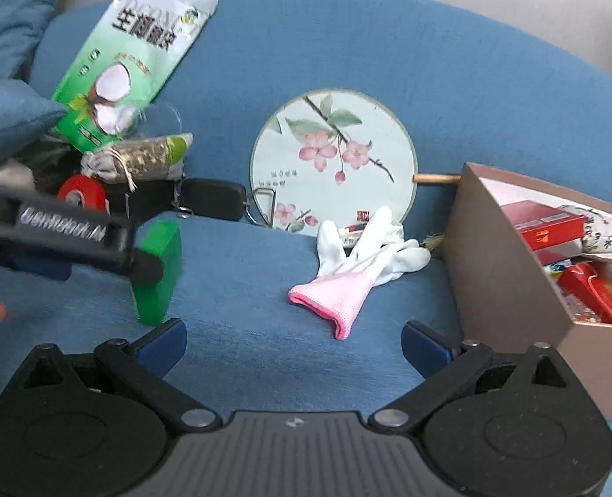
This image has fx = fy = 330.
Q: From this vantage point, how far off is the brown box located at (x=510, y=274)? Report lengths in centimetres.
A: ~19.8 centimetres.
Q: Compute the norm of the vector from the green coconut bag located at (x=132, y=59) to the brown box located at (x=510, y=274). Report lengths in centimetres.
A: ~51.3 centimetres.
Q: Could you check if the green coconut bag located at (x=132, y=59) is closer to the camera than 70 centimetres? Yes or no?
A: Yes.
Q: Check if point (x=410, y=351) is closer to camera than the round flowered fan located at (x=332, y=162). Yes or no?
A: Yes.
Q: I need to know which is nearer the camera, point (x=195, y=274) or point (x=513, y=262).
A: Point (x=513, y=262).
Q: The round flowered fan located at (x=332, y=162) to point (x=220, y=158), how far? Report lengths in centimetres.
A: ~14.1 centimetres.
Q: Report the depth difference of point (x=153, y=206) with respect to point (x=304, y=363). Report lengths in centimetres.
A: ~14.1 centimetres.
Q: Tell me how far into the scene point (x=158, y=239) sits, measured from the camera. Report lengths in centimetres.
A: ~22.0 centimetres.
